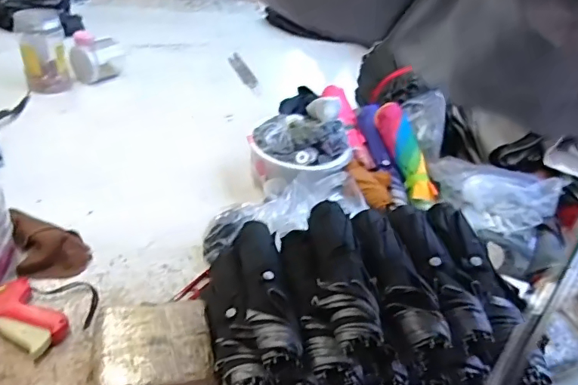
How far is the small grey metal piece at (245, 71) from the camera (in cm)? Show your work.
Endpoints: (231, 55), (255, 89)
Actual size: about 11.8 cm
Apparent size = sqrt((255 - 231)^2 + (89 - 55)^2) = 42 px
Focal length: about 480 px
Depth = focal length * actual size / apparent size = 480 * 11.8 / 42 = 134.9 cm
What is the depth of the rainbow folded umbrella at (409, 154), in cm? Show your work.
Endpoints: (384, 103), (430, 205)
Actual size: about 20.6 cm
Apparent size = sqrt((430 - 384)^2 + (205 - 103)^2) = 112 px
Depth = focal length * actual size / apparent size = 480 * 20.6 / 112 = 88.3 cm
